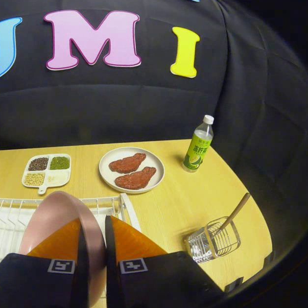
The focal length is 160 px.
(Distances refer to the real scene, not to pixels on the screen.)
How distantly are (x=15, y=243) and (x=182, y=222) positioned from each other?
409 millimetres

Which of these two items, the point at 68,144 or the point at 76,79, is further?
the point at 68,144

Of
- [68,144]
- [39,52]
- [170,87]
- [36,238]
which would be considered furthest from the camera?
[170,87]

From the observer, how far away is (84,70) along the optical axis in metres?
0.455

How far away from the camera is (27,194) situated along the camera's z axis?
322mm

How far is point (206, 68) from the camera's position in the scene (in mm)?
696

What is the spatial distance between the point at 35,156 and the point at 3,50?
480 millimetres

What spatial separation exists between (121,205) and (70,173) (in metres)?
0.217

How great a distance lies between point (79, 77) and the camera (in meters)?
0.463

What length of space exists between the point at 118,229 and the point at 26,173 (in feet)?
1.425

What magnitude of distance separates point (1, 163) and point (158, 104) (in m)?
0.709

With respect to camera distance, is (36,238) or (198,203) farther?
(198,203)

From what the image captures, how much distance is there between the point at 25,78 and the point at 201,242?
73.8 cm

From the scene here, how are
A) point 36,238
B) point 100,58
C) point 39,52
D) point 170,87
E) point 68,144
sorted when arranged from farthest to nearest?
point 170,87, point 68,144, point 100,58, point 39,52, point 36,238

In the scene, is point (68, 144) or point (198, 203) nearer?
point (198, 203)

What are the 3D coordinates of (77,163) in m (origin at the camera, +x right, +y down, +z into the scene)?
(-0.243, 0.037, 0.472)

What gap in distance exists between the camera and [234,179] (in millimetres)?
563

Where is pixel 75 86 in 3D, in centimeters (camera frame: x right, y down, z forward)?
(-26.1, -28.3, 47.5)

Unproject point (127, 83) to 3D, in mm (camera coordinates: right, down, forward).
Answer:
(-85, -316, 565)

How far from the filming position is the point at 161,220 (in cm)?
37.5

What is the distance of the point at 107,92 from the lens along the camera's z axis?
1.810 ft

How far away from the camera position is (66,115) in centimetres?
52.5

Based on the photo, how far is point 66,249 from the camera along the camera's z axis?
0.076 metres
